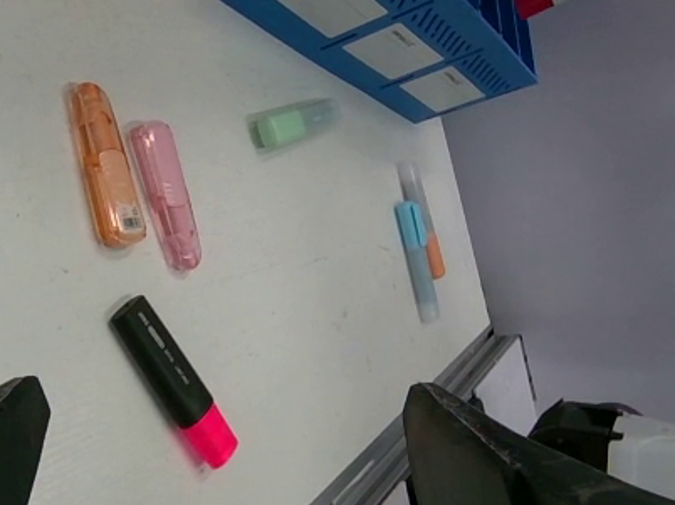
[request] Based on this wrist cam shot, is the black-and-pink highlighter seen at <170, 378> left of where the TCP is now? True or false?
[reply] true
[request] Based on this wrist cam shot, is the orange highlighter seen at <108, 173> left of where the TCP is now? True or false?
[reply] true
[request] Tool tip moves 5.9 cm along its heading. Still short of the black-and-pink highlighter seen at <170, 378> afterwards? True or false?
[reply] true
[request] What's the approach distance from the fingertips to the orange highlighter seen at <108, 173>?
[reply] 18.9 cm
